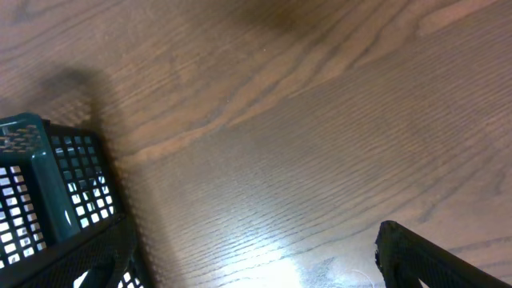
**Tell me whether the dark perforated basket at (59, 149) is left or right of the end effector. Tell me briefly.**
My answer: left.

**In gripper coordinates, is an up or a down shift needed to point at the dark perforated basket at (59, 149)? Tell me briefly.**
Shift down.

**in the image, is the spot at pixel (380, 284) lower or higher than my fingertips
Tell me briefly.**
In the image, the spot at pixel (380, 284) appears lower than the fingertips.

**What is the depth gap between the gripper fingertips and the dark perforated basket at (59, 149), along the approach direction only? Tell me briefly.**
156 millimetres forward.

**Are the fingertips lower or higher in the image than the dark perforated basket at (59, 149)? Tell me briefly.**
In the image, the fingertips appear lower than the dark perforated basket at (59, 149).

